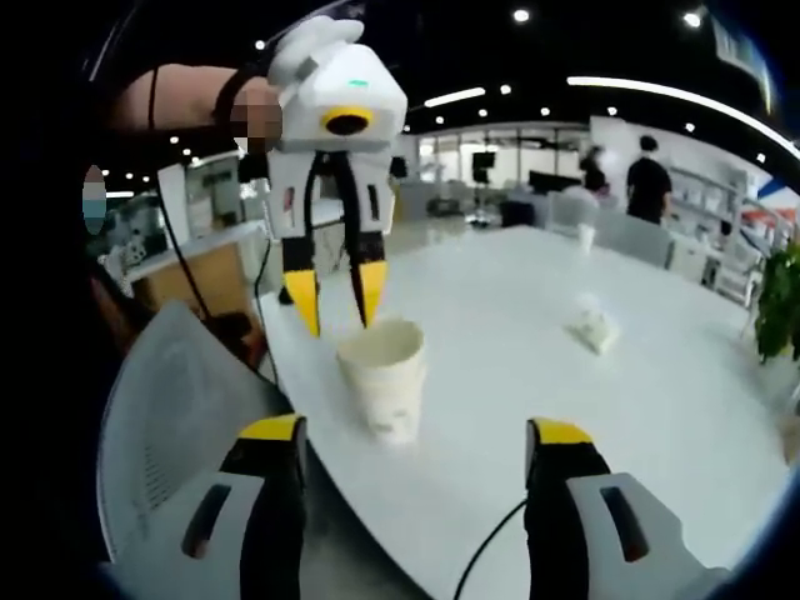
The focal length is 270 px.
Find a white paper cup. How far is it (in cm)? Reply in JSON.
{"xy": [390, 403], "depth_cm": 20.1}
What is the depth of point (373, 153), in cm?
16.2
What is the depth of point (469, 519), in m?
0.161
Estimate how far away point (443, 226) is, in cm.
465.0
